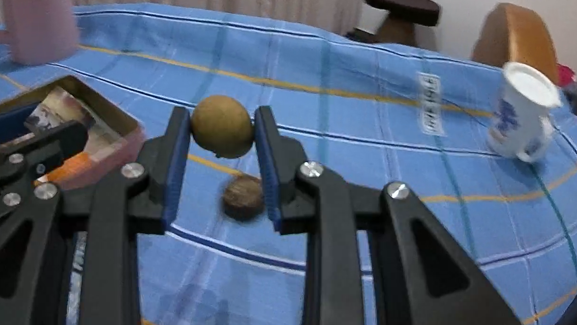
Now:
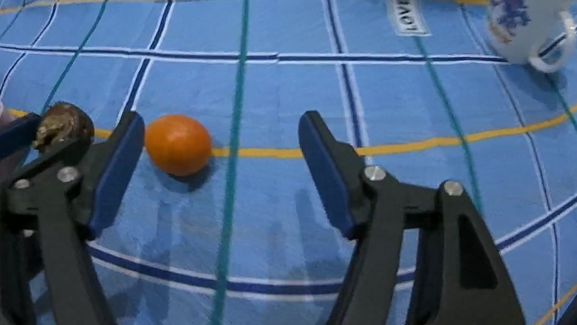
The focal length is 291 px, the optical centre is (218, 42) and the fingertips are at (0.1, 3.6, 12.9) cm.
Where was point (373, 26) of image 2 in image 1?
[407, 125]
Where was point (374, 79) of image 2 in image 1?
[404, 159]
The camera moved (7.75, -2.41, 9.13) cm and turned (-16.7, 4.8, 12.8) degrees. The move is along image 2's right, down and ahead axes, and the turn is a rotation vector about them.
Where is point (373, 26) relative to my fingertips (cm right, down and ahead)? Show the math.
Same point in image 1: (407, 125)
Lens distortion: too large to triangulate
Depth by eye ≈ 22.6 cm
Right of the camera ≈ 13.4 cm
Down from the camera ≈ -1.4 cm
Offset = (right, down, depth) − fingertips = (13.4, -1.4, 22.6) − (0.1, 3.6, 12.9) = (13.3, -5.0, 9.7) cm
Between the fingers? no
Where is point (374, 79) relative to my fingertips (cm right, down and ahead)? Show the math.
Same point in image 1: (404, 159)
Lens distortion: too large to triangulate
Depth by eye ≈ 18.4 cm
Right of the camera ≈ 11.1 cm
Down from the camera ≈ 2.6 cm
Offset = (right, down, depth) − fingertips = (11.1, 2.6, 18.4) − (0.1, 3.6, 12.9) = (11.0, -1.0, 5.5) cm
Between the fingers? no
